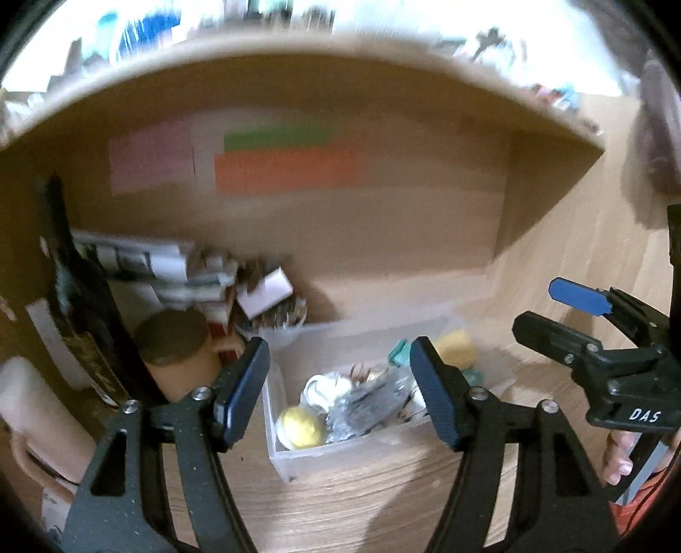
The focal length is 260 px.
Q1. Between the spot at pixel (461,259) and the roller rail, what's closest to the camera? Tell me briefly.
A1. There isn't a roller rail in this view.

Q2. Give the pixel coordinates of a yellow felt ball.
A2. (300,426)

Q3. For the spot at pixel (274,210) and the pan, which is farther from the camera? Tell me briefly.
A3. This photo doesn't show any pan.

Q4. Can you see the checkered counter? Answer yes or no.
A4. No.

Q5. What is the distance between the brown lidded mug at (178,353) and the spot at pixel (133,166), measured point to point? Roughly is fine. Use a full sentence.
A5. The distance separating the brown lidded mug at (178,353) and the spot at pixel (133,166) is roughly 27 centimeters.

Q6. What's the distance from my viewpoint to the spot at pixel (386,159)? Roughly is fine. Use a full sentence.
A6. From the look of it, the spot at pixel (386,159) is 35 centimeters from the camera.

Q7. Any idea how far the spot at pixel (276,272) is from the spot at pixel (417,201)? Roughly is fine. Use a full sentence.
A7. The distance of the spot at pixel (276,272) from the spot at pixel (417,201) is about 25 centimeters.

